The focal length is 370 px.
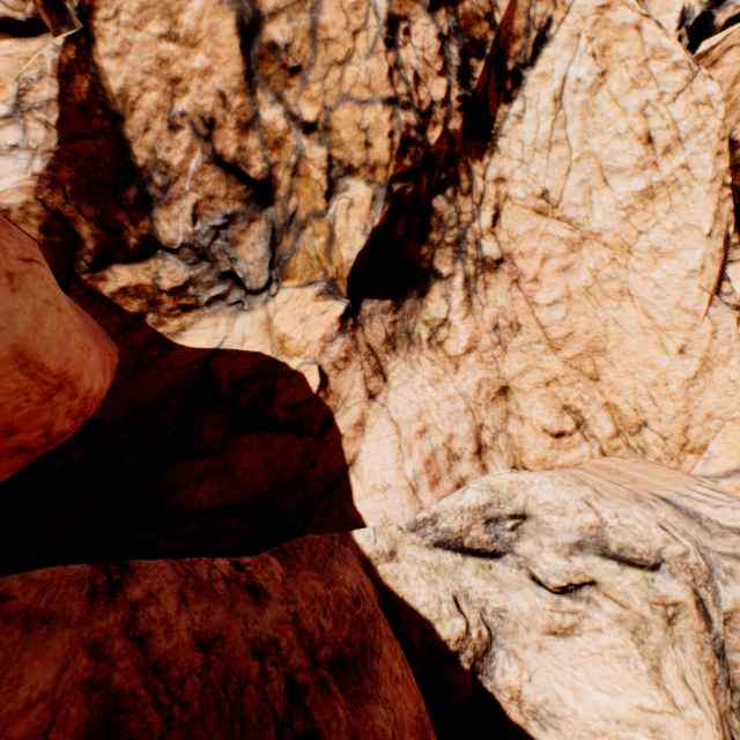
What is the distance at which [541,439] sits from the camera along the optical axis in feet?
37.2

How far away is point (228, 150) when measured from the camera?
40.2 ft

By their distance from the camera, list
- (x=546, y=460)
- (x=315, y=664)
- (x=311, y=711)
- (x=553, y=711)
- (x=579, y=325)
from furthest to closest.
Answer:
(x=579, y=325), (x=546, y=460), (x=553, y=711), (x=315, y=664), (x=311, y=711)

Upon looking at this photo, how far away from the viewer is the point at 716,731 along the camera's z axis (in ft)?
19.5

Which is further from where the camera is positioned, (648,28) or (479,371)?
(648,28)

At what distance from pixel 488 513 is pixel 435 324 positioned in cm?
678

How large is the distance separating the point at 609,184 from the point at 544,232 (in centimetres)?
334

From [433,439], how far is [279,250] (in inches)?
329

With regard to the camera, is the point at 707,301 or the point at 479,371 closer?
the point at 479,371

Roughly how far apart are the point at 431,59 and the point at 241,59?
5823mm

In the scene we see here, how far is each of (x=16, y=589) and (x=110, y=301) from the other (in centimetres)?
893

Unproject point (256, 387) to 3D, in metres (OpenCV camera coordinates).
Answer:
(-3.29, 0.52, 10.70)

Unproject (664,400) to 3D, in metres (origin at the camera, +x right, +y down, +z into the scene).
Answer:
(9.45, 0.98, 11.88)

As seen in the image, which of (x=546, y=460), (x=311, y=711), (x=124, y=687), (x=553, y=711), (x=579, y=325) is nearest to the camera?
(x=124, y=687)

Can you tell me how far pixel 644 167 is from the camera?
13.6 m

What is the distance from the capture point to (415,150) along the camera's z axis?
11008 millimetres

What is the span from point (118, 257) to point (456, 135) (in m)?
11.5

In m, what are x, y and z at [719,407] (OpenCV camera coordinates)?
(11.29, 1.21, 11.95)

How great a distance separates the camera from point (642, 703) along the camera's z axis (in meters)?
6.11

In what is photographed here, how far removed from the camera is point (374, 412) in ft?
34.8

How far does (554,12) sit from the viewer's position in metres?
13.1

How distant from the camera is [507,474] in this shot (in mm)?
8195

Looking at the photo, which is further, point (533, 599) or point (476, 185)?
point (476, 185)
